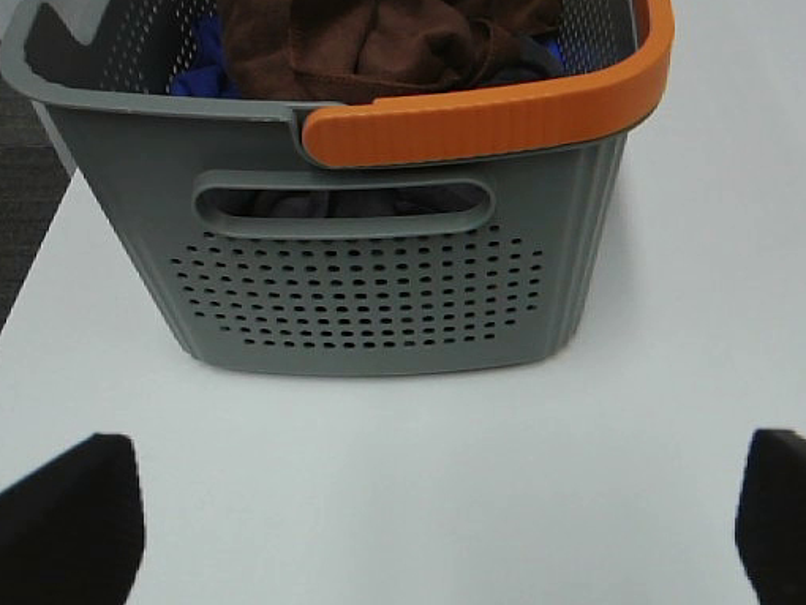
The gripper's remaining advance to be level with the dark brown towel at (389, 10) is 37.9 cm.
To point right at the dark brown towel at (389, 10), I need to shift 2.4 cm to the left and 5.9 cm up.
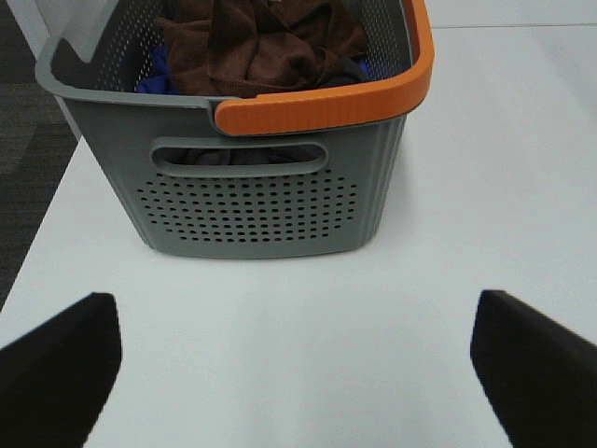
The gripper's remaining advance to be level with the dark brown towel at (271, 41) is 38.6 cm.
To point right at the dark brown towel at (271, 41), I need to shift 1.9 cm to the left and 6.0 cm up.
